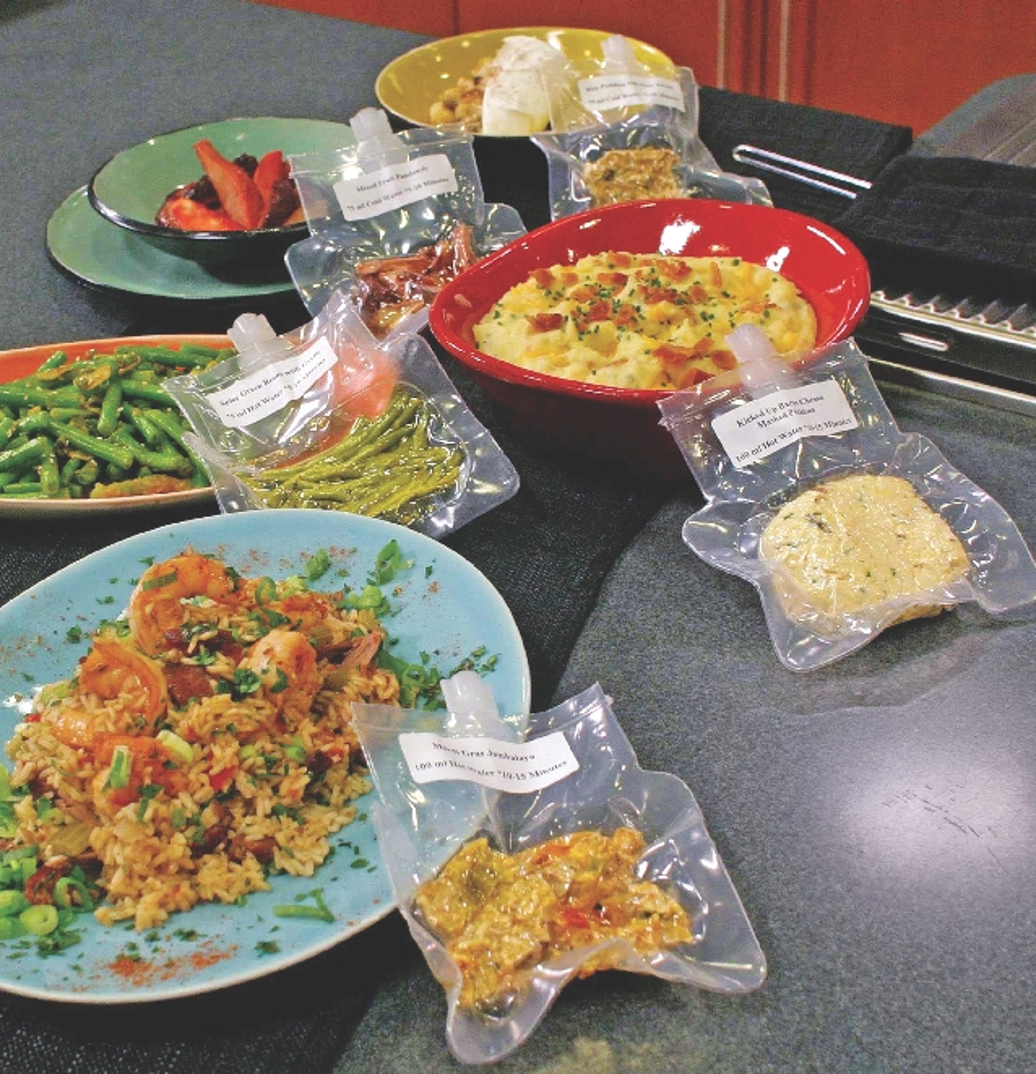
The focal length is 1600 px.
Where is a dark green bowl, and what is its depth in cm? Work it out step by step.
Location: (179, 168)
Edge pixels: (98, 210), (351, 142)
Size in pixels = sqrt((351 - 98)**2 + (210 - 142)**2) = 262 px
True size ~ 16.3 cm
Distance from the camera = focal length * true size / size in pixels = 1600 * 16.3 / 262 = 99.5 cm
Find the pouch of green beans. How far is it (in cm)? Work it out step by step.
Location: (341, 424)
Edge pixels: (166, 382), (517, 473)
Size in pixels = sqrt((517 - 166)**2 + (473 - 382)**2) = 363 px
True size ~ 18.0 cm
Distance from the camera = focal length * true size / size in pixels = 1600 * 18.0 / 363 = 79.3 cm
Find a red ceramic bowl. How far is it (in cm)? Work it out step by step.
Location: (642, 234)
Edge pixels: (473, 377), (843, 238)
Size in pixels = sqrt((843 - 473)**2 + (377 - 238)**2) = 395 px
True size ~ 20.1 cm
Distance from the camera = focal length * true size / size in pixels = 1600 * 20.1 / 395 = 81.4 cm
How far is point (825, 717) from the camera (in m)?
0.668
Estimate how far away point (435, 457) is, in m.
0.780
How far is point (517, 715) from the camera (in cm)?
63.3
